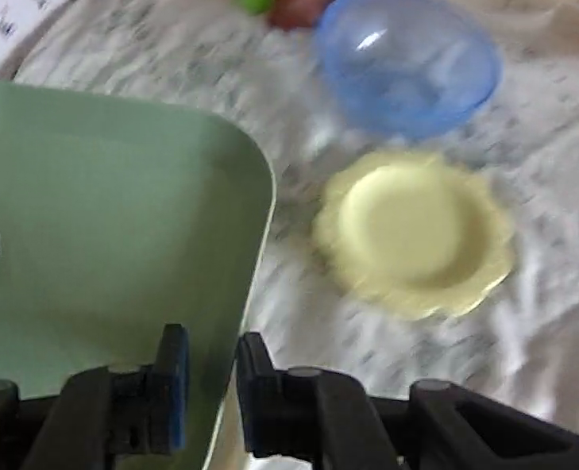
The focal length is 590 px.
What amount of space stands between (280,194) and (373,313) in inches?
3.33

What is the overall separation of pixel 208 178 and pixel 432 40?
242 mm

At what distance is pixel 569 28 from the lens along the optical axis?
38.0 cm

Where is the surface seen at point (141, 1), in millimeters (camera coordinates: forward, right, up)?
(435, -115, 187)

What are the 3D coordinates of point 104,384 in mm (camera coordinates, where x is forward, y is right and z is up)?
(88, -29, -24)

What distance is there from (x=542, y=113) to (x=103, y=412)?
0.33 meters

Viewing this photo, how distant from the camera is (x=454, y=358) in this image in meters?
0.25

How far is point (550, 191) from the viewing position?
0.983 feet

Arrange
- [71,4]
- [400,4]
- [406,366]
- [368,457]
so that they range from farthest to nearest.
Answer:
[71,4], [400,4], [406,366], [368,457]

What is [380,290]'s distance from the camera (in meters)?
0.26

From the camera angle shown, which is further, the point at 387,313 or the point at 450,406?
the point at 387,313

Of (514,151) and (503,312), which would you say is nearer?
(503,312)

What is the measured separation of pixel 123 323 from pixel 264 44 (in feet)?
0.89

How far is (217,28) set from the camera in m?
0.40

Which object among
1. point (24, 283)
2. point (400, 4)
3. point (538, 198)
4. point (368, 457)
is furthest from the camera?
point (400, 4)

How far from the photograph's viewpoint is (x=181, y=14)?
418 mm

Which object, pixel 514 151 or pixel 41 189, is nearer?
pixel 41 189

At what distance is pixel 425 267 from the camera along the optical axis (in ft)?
0.90

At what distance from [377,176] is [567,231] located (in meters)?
0.10

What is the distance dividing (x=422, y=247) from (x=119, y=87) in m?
0.23

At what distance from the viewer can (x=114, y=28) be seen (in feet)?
1.37

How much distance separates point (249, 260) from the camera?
166 mm

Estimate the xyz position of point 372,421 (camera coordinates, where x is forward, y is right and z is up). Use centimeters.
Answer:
(8.1, 1.2, -2.7)
